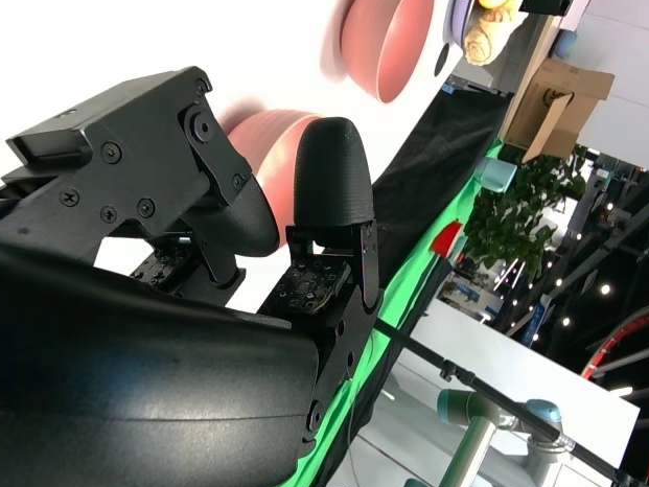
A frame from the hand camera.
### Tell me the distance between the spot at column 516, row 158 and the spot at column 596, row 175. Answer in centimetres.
257.3 cm

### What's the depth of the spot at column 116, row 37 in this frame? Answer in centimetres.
20.3 cm

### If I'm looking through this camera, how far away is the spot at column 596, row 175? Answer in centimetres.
376.0 cm

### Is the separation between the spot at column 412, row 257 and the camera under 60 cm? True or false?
False

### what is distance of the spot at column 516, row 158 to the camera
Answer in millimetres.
1815 mm

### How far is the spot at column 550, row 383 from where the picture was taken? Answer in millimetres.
1876 mm

